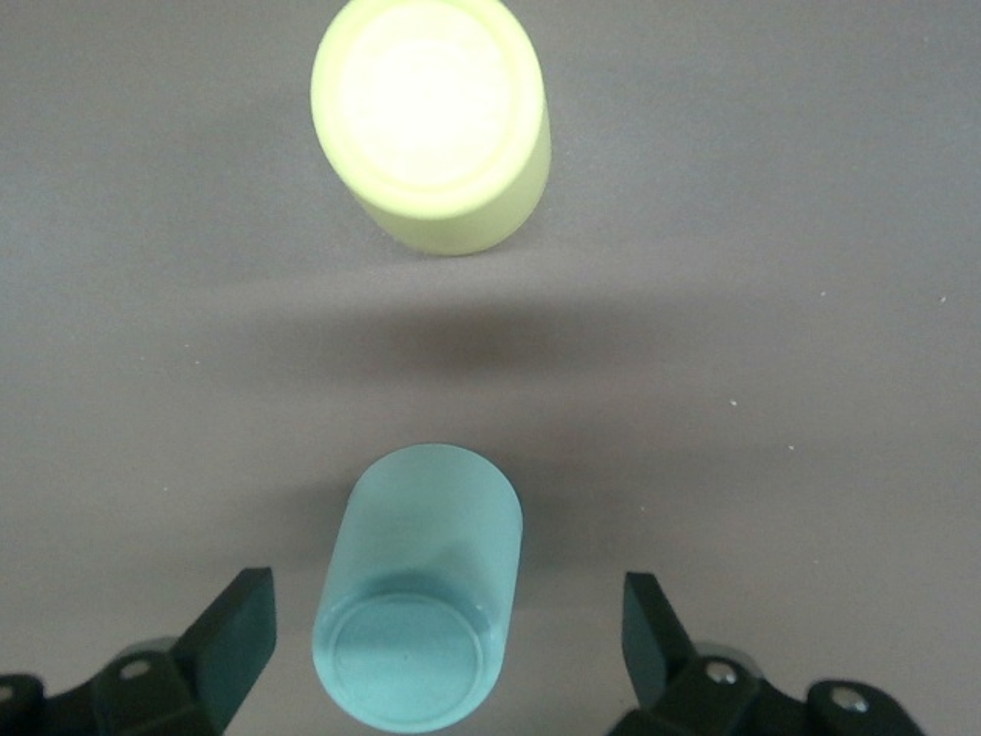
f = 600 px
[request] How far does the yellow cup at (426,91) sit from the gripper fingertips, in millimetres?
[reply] 128 mm
